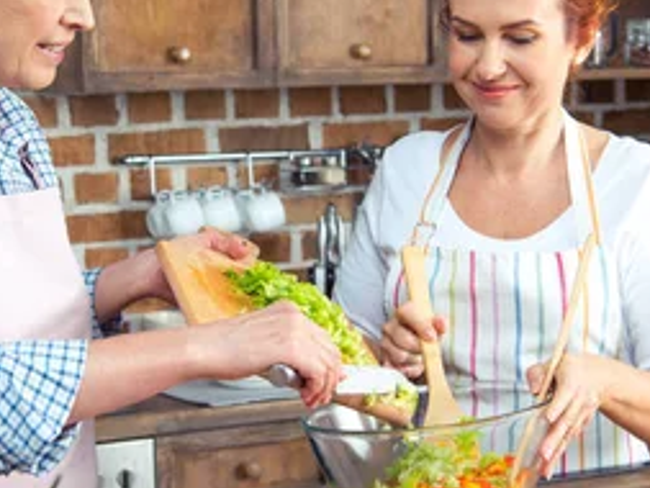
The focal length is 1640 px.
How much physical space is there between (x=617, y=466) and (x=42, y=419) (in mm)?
1015

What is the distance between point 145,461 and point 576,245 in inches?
46.0

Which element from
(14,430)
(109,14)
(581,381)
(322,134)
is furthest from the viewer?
(322,134)

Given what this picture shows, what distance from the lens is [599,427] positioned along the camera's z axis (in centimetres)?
260

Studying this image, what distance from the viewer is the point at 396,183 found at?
2752 mm

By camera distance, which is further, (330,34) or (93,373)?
(330,34)

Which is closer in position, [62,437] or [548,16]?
[62,437]

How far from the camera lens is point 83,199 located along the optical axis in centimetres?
388

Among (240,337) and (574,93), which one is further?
(574,93)

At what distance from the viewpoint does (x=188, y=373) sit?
191 cm

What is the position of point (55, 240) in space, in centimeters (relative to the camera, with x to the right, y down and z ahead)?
(-37, -1, 227)

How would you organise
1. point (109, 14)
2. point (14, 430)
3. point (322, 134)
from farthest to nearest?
point (322, 134), point (109, 14), point (14, 430)

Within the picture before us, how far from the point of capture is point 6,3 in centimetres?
206

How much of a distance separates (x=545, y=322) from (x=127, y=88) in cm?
135

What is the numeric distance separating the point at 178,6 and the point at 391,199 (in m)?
1.04

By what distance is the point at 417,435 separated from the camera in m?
1.97

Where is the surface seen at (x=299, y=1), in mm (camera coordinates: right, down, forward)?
(-58, -546, 3720)

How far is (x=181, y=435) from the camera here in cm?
336

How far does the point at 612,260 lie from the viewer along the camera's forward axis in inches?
99.7

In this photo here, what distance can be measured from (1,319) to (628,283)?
0.97 metres

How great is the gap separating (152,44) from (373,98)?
0.84 meters

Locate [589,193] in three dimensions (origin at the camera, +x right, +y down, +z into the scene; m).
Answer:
(0.41, -0.08, 2.58)

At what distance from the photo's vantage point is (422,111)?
4313 millimetres
